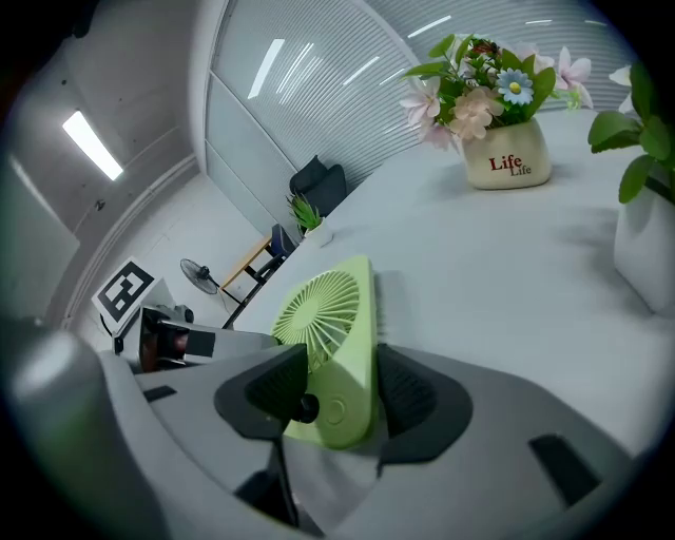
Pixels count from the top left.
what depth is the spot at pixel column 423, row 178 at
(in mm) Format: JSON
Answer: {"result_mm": 306}
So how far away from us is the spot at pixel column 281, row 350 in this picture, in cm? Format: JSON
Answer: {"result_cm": 8.4}
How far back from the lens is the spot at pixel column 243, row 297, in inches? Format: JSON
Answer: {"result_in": 119.0}
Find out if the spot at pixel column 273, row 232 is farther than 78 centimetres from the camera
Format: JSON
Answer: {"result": true}
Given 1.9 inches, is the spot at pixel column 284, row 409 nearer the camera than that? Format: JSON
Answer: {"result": false}
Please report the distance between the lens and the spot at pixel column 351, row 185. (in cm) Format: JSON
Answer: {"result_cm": 103.4}
